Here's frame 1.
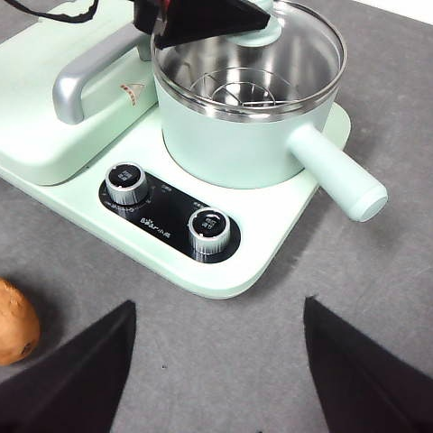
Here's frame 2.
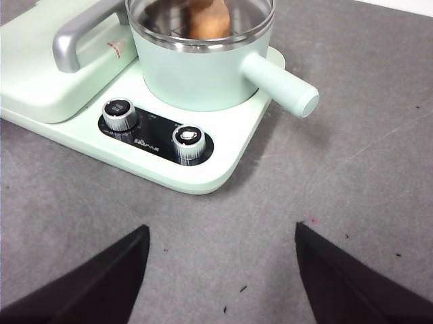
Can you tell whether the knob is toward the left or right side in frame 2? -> Left.
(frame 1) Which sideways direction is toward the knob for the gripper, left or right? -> Left.
